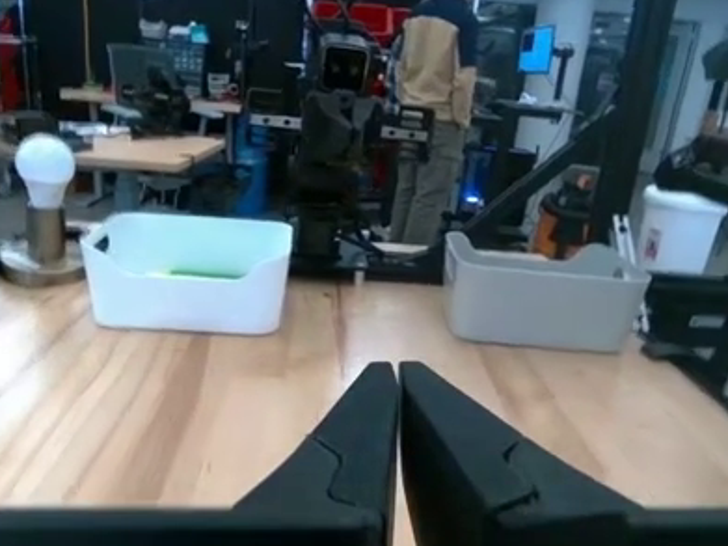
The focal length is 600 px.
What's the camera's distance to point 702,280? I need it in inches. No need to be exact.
33 in.
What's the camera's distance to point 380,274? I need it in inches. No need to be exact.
30 in.
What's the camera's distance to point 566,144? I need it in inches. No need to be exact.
30 in.
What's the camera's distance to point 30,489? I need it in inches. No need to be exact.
14 in.
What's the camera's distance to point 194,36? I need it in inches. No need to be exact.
169 in.
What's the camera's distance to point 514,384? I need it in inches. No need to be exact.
21 in.
